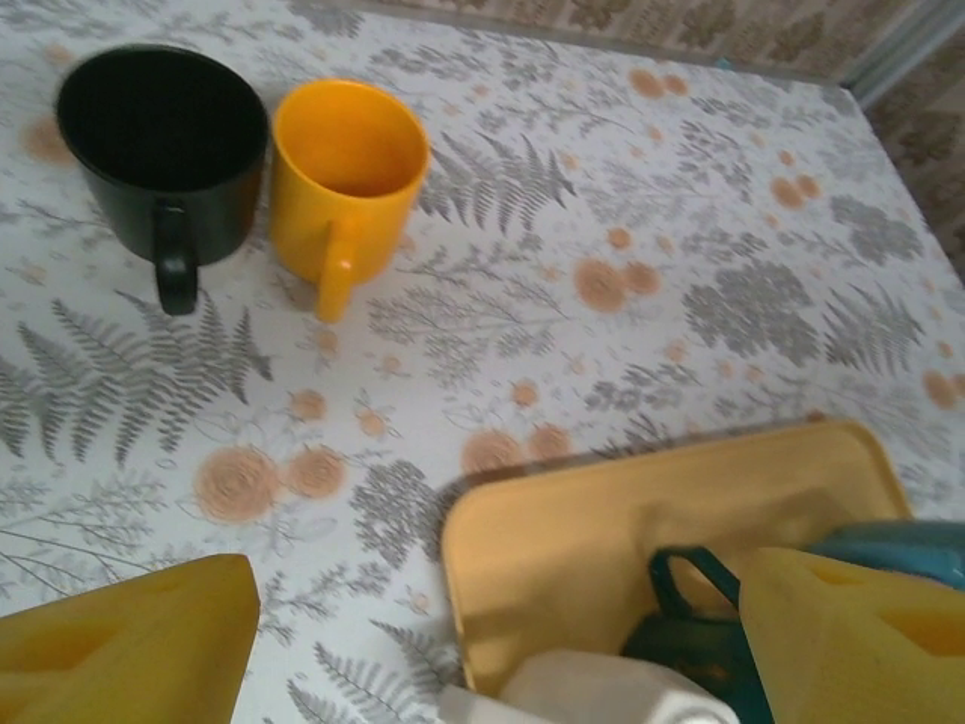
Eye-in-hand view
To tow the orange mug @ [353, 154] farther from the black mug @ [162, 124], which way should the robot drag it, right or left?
Right
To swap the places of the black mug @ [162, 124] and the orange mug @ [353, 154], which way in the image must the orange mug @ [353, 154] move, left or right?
Left
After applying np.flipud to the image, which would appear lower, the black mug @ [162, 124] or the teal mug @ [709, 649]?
The black mug
